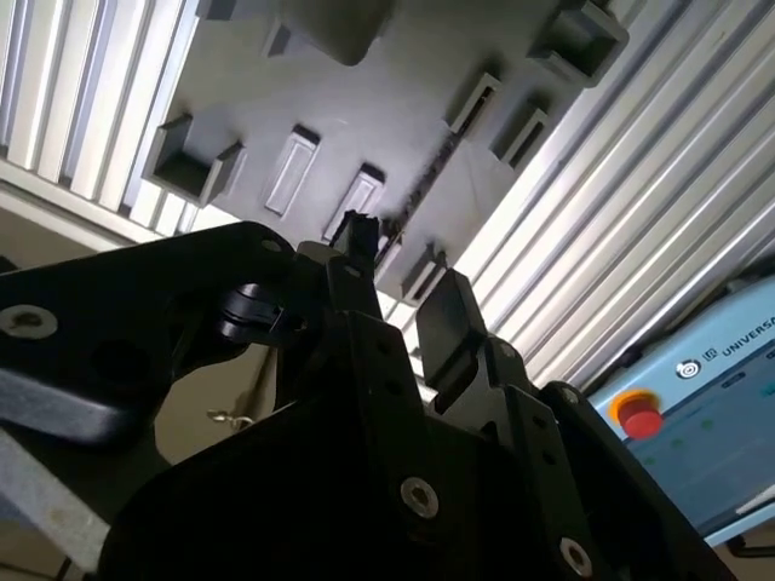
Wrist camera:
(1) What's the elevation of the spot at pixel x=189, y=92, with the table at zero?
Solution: It's 0mm up.
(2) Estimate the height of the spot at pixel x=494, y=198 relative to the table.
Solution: It's 0mm up.
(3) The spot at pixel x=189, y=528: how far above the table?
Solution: It's 268mm up.
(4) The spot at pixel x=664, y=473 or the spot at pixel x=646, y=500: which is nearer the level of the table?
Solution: The spot at pixel x=664, y=473 is lower.
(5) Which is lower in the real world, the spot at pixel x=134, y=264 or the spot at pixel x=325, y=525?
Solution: It's the spot at pixel x=134, y=264.
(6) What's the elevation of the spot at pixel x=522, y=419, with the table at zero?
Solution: It's 238mm up.
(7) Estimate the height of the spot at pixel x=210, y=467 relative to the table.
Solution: Its height is 259mm.
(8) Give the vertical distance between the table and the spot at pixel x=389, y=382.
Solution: Its height is 240mm.
